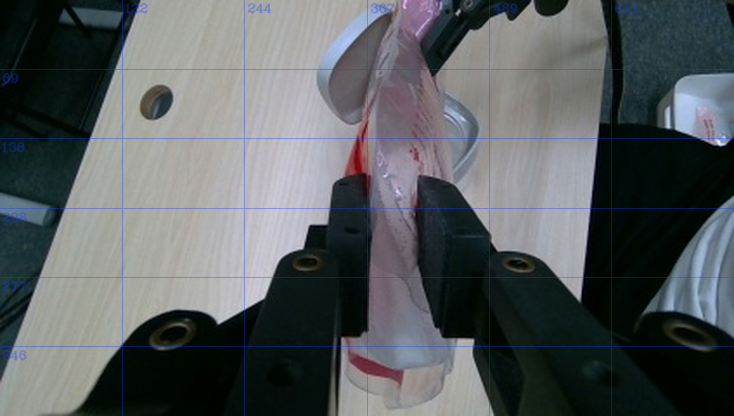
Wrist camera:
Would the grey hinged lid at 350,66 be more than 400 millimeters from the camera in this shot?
no
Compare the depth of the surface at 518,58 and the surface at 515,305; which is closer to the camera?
the surface at 515,305
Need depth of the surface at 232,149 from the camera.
~443 millimeters
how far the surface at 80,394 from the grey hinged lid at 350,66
~461 millimeters
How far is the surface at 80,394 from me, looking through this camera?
~415 millimeters
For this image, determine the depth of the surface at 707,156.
~416 millimeters
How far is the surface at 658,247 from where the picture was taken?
~392 millimeters
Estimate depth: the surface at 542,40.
~396 millimeters
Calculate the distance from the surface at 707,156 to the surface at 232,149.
~539 millimeters
